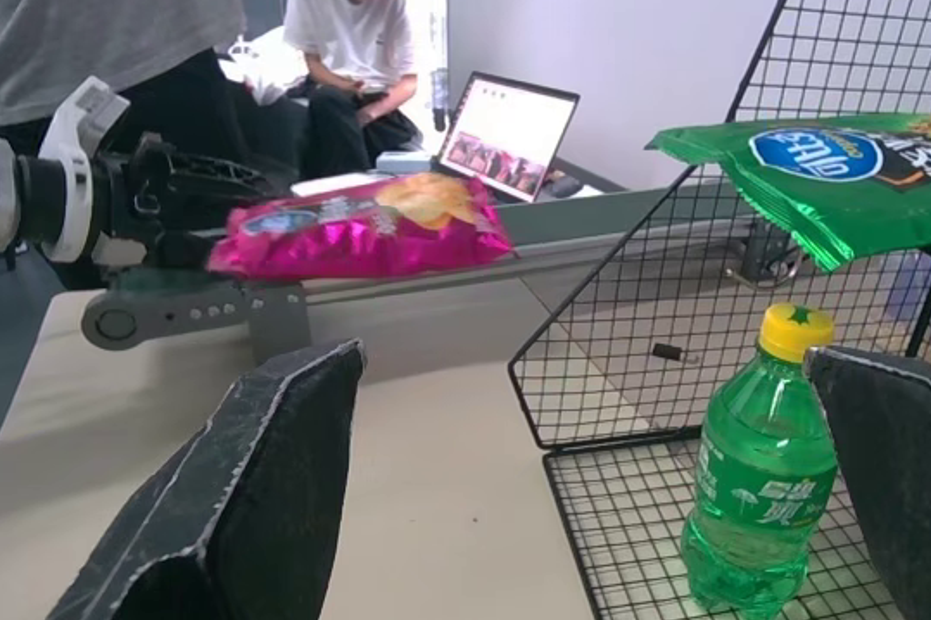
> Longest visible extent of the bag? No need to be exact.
20 cm
